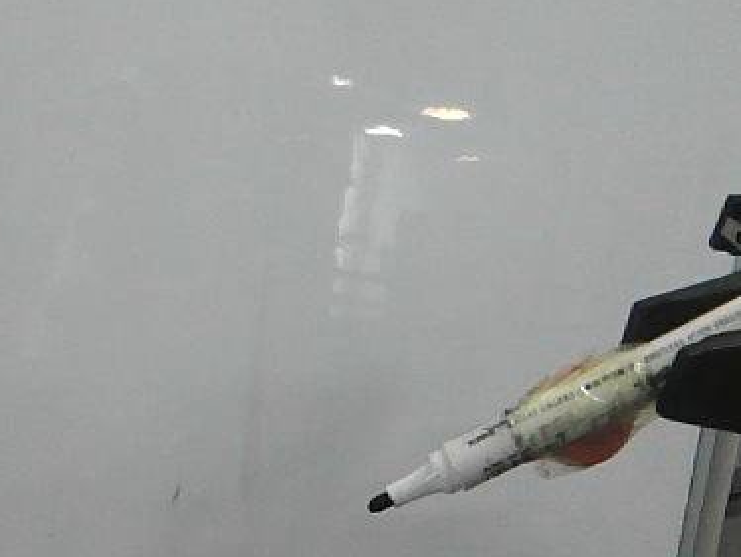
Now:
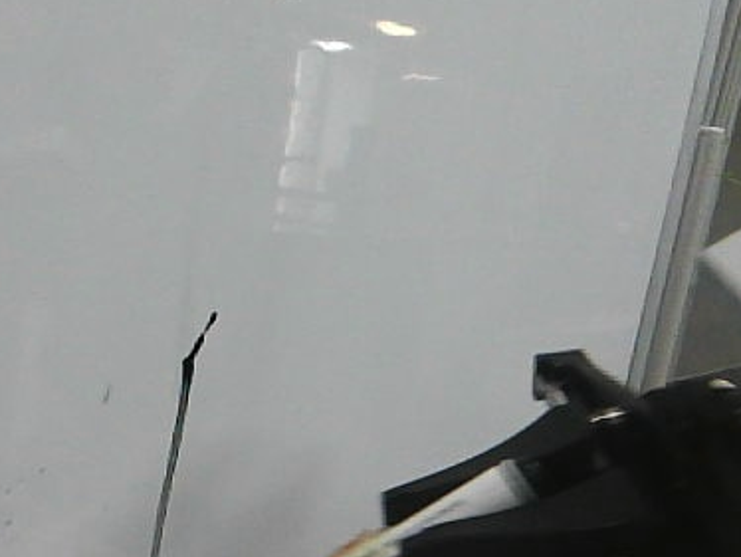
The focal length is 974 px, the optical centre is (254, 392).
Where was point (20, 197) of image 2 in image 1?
[89, 285]
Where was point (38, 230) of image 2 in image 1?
[106, 318]
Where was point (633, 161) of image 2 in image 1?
[680, 240]
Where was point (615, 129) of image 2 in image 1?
[661, 209]
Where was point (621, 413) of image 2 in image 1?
moved
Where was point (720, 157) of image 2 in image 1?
out of view
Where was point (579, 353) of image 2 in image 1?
moved
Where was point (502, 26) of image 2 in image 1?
[547, 112]
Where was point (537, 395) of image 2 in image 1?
moved
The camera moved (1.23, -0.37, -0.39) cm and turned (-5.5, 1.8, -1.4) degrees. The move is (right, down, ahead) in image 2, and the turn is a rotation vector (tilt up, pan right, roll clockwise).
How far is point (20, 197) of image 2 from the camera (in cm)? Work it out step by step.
In image 1: (89, 285)
Lens distortion: small
Without the rotation = (89, 285) rotated by (5.5, -1.8, 1.4) degrees = (58, 184)
Disparity in x = 58 − 20 = 38 px
Pixels from centre = 58 − 254 = -196 px
Depth = (focal length × move right − pixels from centre × move ahead) ÷ disparity = (974 × 1.23 − (-196) × (-0.39)) ÷ 38 = (1198.02 − 76.44) ÷ 38 = 1121.58 ÷ 38 = 29.5 cm
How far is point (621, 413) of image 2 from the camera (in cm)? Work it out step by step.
In image 1: it moved, so can't triangulate
Depth by eye ≈ 30.1 cm
